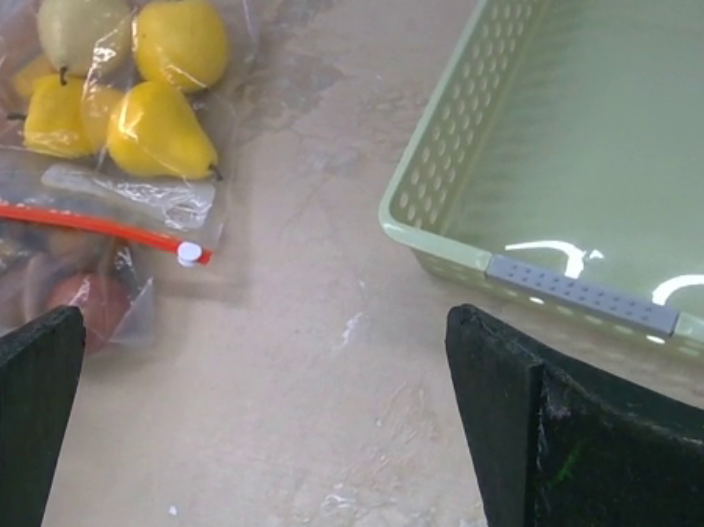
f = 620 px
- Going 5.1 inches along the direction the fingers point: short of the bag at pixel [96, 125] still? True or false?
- True.
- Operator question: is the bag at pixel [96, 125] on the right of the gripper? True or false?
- False.
